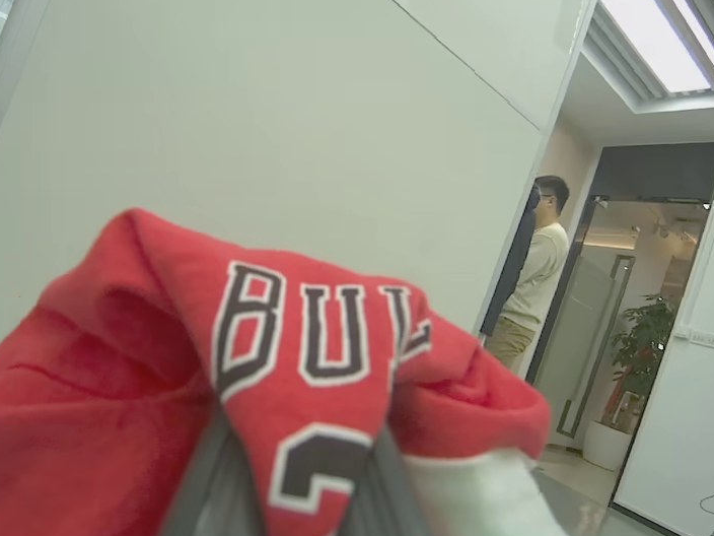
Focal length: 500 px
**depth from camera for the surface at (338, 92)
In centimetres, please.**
83.6cm

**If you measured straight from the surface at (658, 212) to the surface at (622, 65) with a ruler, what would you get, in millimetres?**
1155mm

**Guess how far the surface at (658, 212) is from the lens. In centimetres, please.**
396.8cm

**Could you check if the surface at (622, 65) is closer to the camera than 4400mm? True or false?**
true

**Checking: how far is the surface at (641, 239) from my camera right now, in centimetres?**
418.9cm

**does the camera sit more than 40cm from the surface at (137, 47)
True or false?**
true

